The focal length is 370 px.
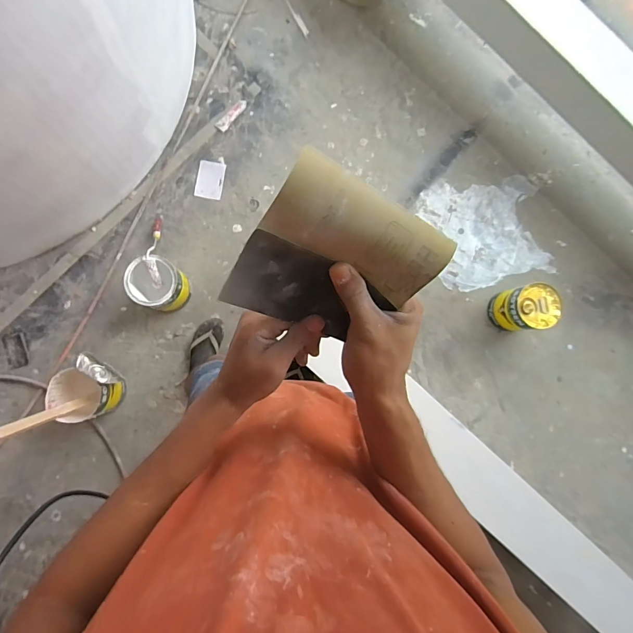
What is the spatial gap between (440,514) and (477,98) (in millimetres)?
1753

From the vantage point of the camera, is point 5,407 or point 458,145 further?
point 458,145

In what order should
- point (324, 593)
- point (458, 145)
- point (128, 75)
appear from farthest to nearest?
1. point (458, 145)
2. point (128, 75)
3. point (324, 593)

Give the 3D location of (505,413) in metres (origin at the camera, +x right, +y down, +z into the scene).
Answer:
(0.767, 0.395, 1.517)

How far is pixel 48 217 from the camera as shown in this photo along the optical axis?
1221 millimetres

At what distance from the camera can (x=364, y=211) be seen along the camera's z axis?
0.268 metres

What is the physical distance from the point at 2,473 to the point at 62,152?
1.133 meters

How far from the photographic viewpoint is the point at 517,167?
63.55 inches

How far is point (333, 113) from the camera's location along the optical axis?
5.131ft

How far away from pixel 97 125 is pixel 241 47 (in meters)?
0.787

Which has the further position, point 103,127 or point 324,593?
point 103,127

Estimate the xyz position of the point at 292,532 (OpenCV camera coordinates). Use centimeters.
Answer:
(-1.8, 16.8, 28.9)

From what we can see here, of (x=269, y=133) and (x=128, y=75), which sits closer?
(x=128, y=75)

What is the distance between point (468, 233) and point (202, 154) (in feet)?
3.722

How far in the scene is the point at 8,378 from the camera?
1365 mm

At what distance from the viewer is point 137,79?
1137 millimetres

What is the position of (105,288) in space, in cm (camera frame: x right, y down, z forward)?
(-79.6, -10.7, 140.7)

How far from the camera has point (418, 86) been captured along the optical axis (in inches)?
63.45

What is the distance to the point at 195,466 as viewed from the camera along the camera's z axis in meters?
0.364

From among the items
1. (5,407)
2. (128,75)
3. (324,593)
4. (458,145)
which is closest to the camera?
(324,593)

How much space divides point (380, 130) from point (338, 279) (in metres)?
1.494

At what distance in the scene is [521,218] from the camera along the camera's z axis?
5.350 ft

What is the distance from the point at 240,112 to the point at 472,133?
97.6 centimetres
